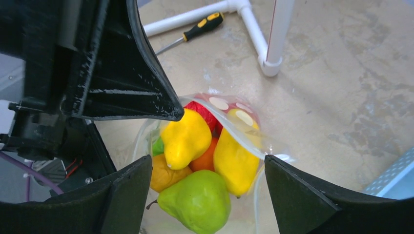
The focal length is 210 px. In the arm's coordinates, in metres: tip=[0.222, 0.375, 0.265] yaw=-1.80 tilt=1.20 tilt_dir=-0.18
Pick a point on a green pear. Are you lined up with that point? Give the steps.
Green pear: pixel (195, 203)
Where the gripper would land, going straight down: (223, 178)
Offset right in the image ≈ -0.029 m
Offset up in the image ≈ -0.029 m
Image right, in the arm's axes = (cos(yaw), sin(yaw)) = (cos(-1.80), sin(-1.80)) = (-0.227, -0.974)
Image up, in the arm's axes = (-sin(yaw), cos(yaw)) = (0.974, -0.227)
Move = offset right × image right + offset up × image up = -0.029 × (-0.227, -0.974) + (-0.029) × (0.974, -0.227) = (-0.022, 0.035) m
Target = tip + move = (0.222, 0.375) + (-0.022, 0.035) = (0.200, 0.410) m
Length of the move = √((-0.022)² + 0.035²) = 0.041 m
Lined up (within 0.02 m)? 0.041 ≥ 0.02, so no
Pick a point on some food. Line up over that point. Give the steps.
Food: pixel (188, 136)
Where the gripper would land, going straight down: (223, 178)
Offset right in the image ≈ -0.042 m
Offset up in the image ≈ 0.051 m
Image right, in the arm's axes = (cos(yaw), sin(yaw)) = (cos(-1.80), sin(-1.80)) = (-0.227, -0.974)
Image up, in the arm's axes = (-sin(yaw), cos(yaw)) = (0.974, -0.227)
Move = offset right × image right + offset up × image up = -0.042 × (-0.227, -0.974) + 0.051 × (0.974, -0.227) = (0.059, 0.029) m
Target = tip + move = (0.222, 0.375) + (0.059, 0.029) = (0.281, 0.404) m
Length of the move = √(0.059² + 0.029²) = 0.066 m
Lined up to begin with (within 0.02 m)? 0.066 ≥ 0.02, so no
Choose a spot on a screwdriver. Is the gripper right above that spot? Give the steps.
Screwdriver: pixel (198, 30)
Where the gripper would land, going straight down: (223, 178)
Offset right in the image ≈ -0.055 m
Offset up in the image ≈ 0.337 m
Image right, in the arm's axes = (cos(yaw), sin(yaw)) = (cos(-1.80), sin(-1.80)) = (-0.227, -0.974)
Image up, in the arm's axes = (-sin(yaw), cos(yaw)) = (0.974, -0.227)
Move = offset right × image right + offset up × image up = -0.055 × (-0.227, -0.974) + 0.337 × (0.974, -0.227) = (0.341, -0.023) m
Target = tip + move = (0.222, 0.375) + (0.341, -0.023) = (0.563, 0.352) m
Length of the move = √(0.341² + (-0.023)²) = 0.342 m
Lined up (within 0.02 m)? 0.342 ≥ 0.02, so no
